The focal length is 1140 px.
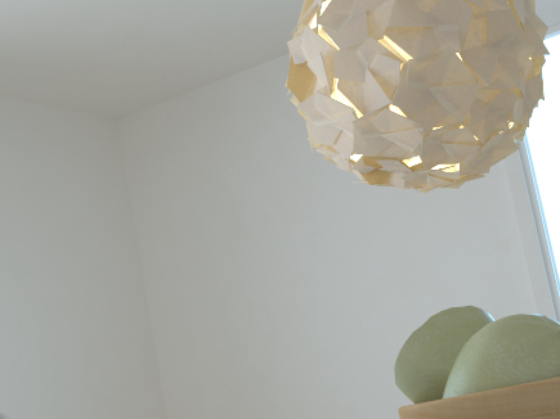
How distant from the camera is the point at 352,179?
15.9 ft

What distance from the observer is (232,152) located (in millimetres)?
5196

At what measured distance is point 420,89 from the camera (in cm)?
253

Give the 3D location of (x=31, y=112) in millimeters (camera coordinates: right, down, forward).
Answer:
(-1098, -429, 5064)

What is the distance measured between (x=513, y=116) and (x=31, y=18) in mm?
2159

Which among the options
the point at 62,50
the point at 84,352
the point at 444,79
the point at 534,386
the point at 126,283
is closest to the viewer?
the point at 534,386

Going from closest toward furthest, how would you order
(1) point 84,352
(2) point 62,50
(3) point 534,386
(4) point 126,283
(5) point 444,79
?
(3) point 534,386, (5) point 444,79, (2) point 62,50, (1) point 84,352, (4) point 126,283

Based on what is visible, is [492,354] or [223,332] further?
[223,332]

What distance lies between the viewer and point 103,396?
16.3 ft

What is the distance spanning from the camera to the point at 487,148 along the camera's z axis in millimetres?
2667

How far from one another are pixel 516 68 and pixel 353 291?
2.34 meters

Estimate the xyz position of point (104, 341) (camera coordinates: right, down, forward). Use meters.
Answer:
(-0.78, 0.59, 5.07)

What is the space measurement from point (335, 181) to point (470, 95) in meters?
2.37

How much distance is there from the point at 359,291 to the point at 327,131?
2.18 m

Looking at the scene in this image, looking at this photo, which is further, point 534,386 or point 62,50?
point 62,50

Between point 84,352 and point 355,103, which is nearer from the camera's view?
point 355,103

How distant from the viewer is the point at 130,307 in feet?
17.3

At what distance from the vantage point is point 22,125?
4.99 m

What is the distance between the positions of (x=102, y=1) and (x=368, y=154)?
71.6 inches

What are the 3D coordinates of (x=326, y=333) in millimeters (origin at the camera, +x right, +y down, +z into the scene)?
(199, 533, 4873)

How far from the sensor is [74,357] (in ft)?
16.0

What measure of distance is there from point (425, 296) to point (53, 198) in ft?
5.54

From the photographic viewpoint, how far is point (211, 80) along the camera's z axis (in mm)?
5238
